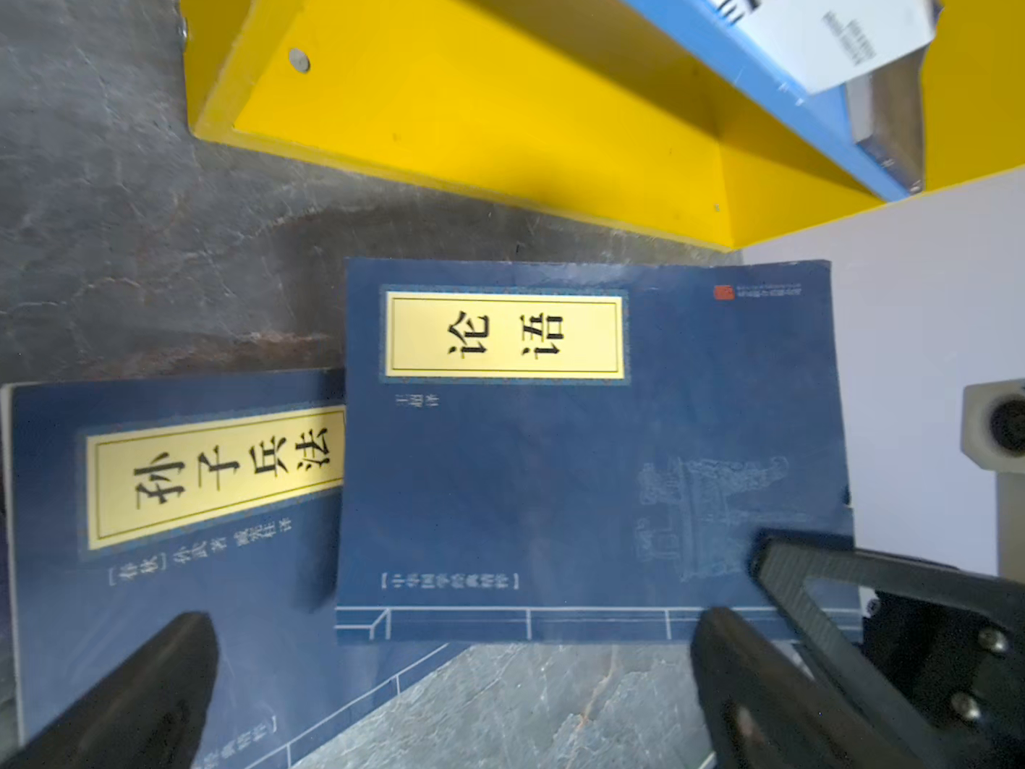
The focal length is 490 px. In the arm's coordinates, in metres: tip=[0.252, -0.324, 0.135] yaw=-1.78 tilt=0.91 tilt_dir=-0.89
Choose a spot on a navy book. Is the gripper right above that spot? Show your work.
Navy book: at (597, 417)
Spot straight below the gripper: (264, 571)
Offset right in the picture: about 0.092 m
Offset up in the picture: about 0.048 m
Picture right, in the arm's axes = (cos(yaw), sin(yaw)) = (cos(-1.78), sin(-1.78)) = (-0.208, -0.978)
Picture up, in the arm's axes = (-sin(yaw), cos(yaw)) = (0.978, -0.208)
Move = offset right * picture right + offset up * picture up = 0.092 * (-0.208, -0.978) + 0.048 * (0.978, -0.208) = (0.028, -0.100) m
New position = tip + move = (0.252, -0.324) + (0.028, -0.100) = (0.280, -0.424) m
Length of the move = sqrt(0.028^2 + (-0.100)^2) = 0.104 m
Lined up (within 0.02 m)? 0.104 >= 0.02, so no
